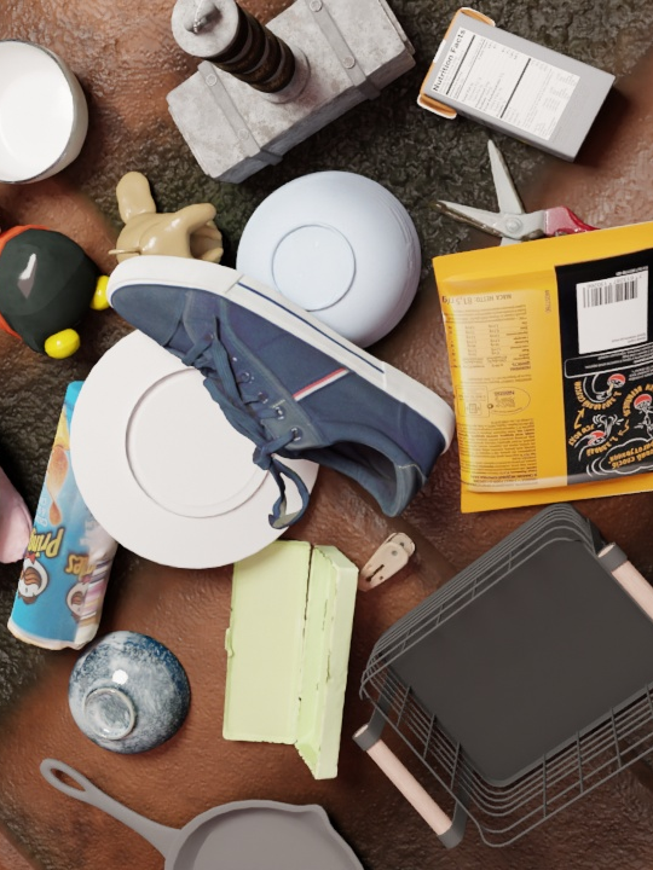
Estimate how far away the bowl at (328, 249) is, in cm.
87.1
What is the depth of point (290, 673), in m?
0.913
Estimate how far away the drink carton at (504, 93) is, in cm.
82.0
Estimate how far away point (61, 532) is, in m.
0.928
